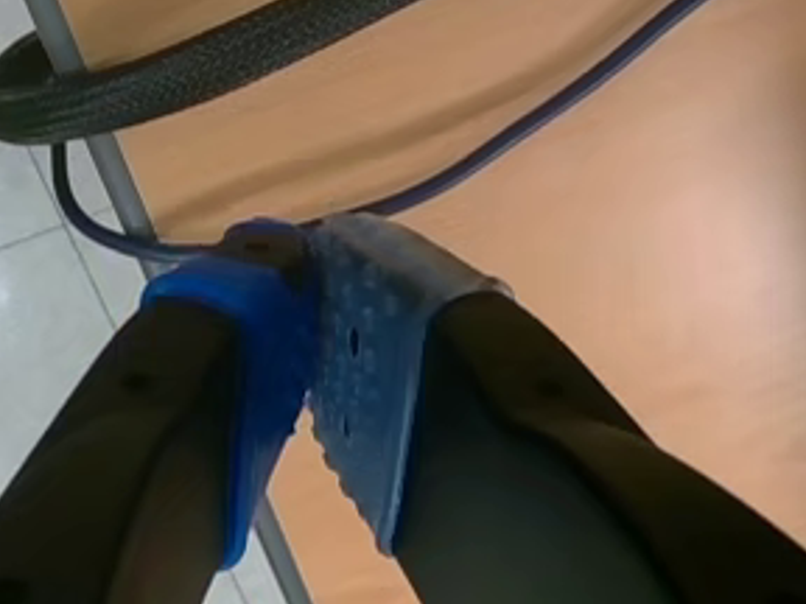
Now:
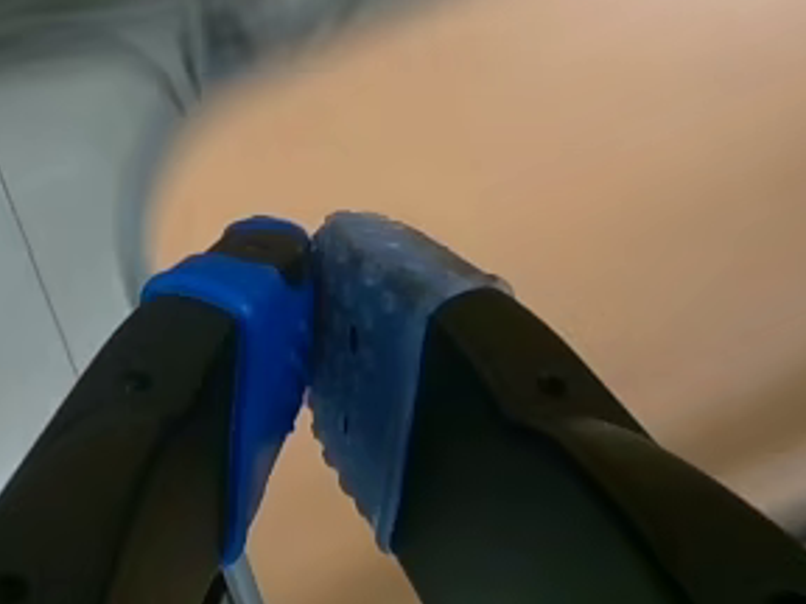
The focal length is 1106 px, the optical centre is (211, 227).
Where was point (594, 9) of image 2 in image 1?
out of view
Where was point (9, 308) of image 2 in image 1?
out of view
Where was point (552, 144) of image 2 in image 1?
out of view
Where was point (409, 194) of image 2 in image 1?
out of view
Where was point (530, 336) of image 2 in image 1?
on the gripper
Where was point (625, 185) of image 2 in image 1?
out of view
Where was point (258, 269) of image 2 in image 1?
on the gripper
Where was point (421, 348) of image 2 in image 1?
on the gripper
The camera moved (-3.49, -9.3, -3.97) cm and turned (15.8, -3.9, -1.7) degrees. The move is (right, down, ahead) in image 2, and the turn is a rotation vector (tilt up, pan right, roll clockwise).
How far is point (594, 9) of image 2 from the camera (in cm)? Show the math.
Same point in image 1: out of view, so can't triangulate
Depth by eye ≈ 29.5 cm
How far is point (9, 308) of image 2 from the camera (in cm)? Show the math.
Same point in image 1: out of view, so can't triangulate
Depth by eye ≈ 100.1 cm
